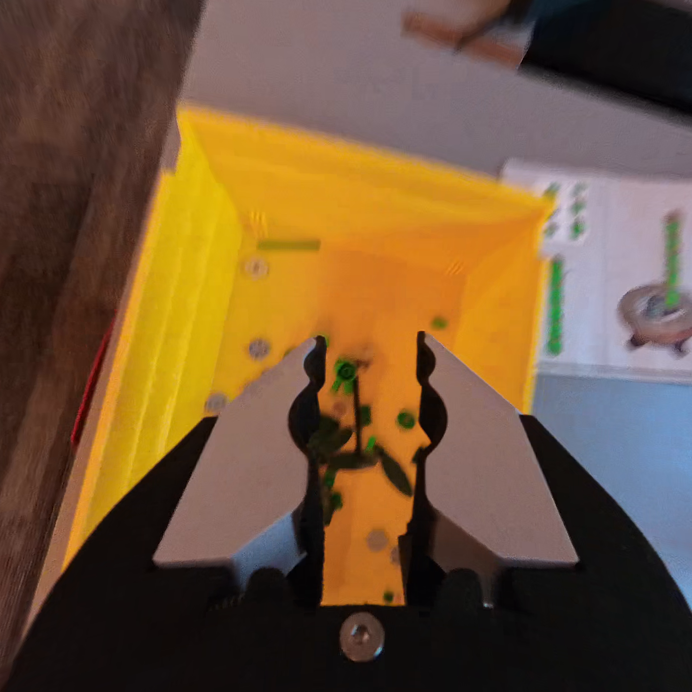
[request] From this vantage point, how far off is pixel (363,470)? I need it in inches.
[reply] Approximately 11.2 inches.
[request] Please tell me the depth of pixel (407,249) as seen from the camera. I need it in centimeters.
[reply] Approximately 29.3 centimeters.
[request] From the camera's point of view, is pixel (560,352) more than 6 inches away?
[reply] Yes.
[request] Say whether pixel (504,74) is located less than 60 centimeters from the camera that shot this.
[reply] Yes.
